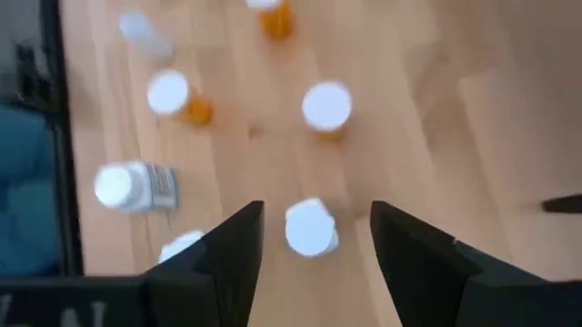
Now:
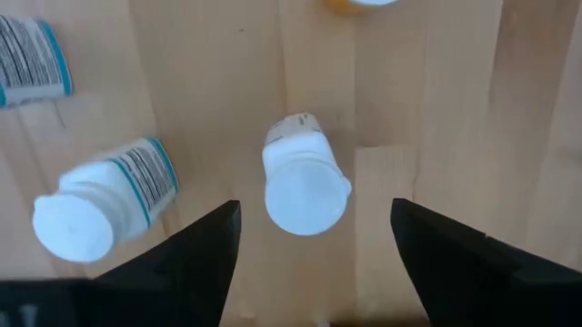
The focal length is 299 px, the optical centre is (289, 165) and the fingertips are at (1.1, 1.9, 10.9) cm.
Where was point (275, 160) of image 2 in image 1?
[291, 213]
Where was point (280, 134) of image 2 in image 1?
[296, 205]
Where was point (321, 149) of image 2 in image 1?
[316, 205]
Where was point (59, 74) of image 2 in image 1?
[174, 195]
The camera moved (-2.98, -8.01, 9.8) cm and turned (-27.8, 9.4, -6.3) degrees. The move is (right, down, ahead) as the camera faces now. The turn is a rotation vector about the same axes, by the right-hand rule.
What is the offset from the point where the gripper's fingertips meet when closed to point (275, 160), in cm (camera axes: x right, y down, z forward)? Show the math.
In image 1: (291, 213)
Lens distortion: small
Corrected for the turn = (291, 213) rotated by (27.8, -9.4, 6.3) degrees = (242, 61)
Parallax in y = 61 - 160 = -99 px
Pixels from centre = 61 - 165 = -104 px
Depth = (focal length × move down - pixels from centre × move ahead) / parallax = (299 × (-8.01) - (-104) × 9.8) / (-99) = (-2394.99 - (-1019.2)) / (-99) = -1375.79 / (-99) = 13.9 cm
Right of the camera = (x - centre x) × depth / focal length = (275 - 289) × 13.9 / 299 = -0.7 cm
Down from the camera = (y - centre y) × depth / focal length = (160 - 165) × 13.9 / 299 = -0.2 cm
From the fingertips = (right, down, depth) - fingertips = (-0.7, -0.2, 13.9) - (1.1, 1.9, 10.9) = (-1.8, -2.1, 3.0) cm
Would closing now pinch that exact spot? no
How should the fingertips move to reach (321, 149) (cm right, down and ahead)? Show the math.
In image 1: (316, 205)
Lens distortion: small
Corrected for the turn = (316, 205) rotated by (27.8, -9.4, 6.3) degrees = (270, 55)
Parallax in y = 55 - 149 = -94 px
Pixels from centre = 55 - 165 = -110 px
Depth = (focal length × move down - pixels from centre × move ahead) / parallax = (299 × (-8.01) - (-110) × 9.8) / (-94) = (-2394.99 - (-1078)) / (-94) = -1316.99 / (-94) = 14.0 cm
Right of the camera = (x - centre x) × depth / focal length = (321 - 289) × 14.0 / 299 = 1.5 cm
Down from the camera = (y - centre y) × depth / focal length = (149 - 165) × 14.0 / 299 = -0.7 cm
From the fingertips = (right, down, depth) - fingertips = (1.5, -0.7, 14.0) - (1.1, 1.9, 10.9) = (0.4, -2.6, 3.1) cm
Would closing now pinch that exact spot? no
